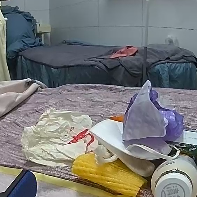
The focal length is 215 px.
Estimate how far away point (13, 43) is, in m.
1.995
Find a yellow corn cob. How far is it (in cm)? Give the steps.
Location: (106, 176)
Edge pixels: (76, 158), (141, 189)
Size in the image = sqrt((141 - 76)**2 + (189 - 158)**2) = 72 px
Physical size ~ 9.0 cm
Distance = focal length * physical size / size in the image = 215 * 9.0 / 72 = 26.9 cm
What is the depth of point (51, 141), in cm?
35.7
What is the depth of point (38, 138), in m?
0.352
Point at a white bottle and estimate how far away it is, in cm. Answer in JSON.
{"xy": [176, 184], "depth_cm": 20.5}
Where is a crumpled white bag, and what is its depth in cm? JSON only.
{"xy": [53, 141], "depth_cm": 35.8}
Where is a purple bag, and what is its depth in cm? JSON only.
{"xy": [148, 116], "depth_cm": 26.7}
